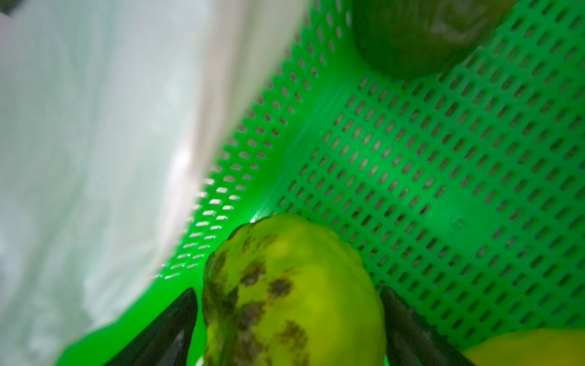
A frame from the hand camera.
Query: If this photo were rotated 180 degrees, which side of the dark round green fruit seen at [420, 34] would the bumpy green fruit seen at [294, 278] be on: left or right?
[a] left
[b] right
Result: b
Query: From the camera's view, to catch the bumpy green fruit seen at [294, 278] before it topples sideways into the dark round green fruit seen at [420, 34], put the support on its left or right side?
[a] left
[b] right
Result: b
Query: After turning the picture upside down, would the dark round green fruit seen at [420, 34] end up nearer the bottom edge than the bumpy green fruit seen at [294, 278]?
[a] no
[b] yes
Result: b
